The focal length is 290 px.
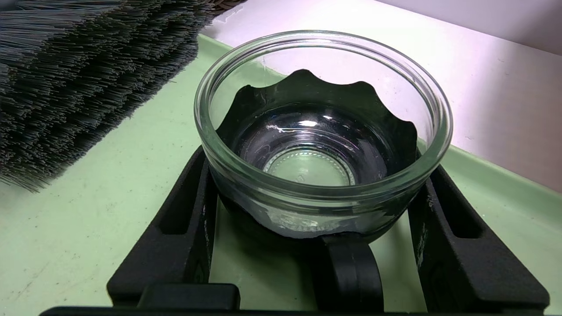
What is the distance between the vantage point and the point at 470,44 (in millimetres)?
231

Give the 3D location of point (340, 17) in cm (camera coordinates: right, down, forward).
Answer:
(5.1, -13.0, 25.6)

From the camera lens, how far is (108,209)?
4.90 inches

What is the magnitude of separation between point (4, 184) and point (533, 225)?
0.789 feet

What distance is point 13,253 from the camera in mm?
109

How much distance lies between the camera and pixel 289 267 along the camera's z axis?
110mm

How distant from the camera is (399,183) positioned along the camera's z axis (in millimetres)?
79

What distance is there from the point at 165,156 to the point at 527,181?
17.4 centimetres

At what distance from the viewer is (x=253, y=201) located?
0.09 meters

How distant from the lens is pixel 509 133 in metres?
0.17

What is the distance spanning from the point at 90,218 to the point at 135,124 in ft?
0.20

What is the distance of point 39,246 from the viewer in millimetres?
112

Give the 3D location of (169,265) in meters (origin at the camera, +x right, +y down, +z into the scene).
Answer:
(-0.028, 0.026, 0.071)

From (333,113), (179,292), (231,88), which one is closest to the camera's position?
(179,292)

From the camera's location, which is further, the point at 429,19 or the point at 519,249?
the point at 429,19

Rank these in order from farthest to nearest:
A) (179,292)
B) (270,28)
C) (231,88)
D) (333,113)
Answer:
(270,28) > (333,113) > (231,88) > (179,292)

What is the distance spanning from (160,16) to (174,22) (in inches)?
0.46

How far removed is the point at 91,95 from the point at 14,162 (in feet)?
0.13

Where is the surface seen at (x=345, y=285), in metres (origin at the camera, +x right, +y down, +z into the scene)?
(0.015, 0.030, 0.070)

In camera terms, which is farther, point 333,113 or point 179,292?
point 333,113

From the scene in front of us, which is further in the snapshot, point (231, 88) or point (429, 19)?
point (429, 19)

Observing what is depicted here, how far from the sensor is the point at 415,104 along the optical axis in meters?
0.11
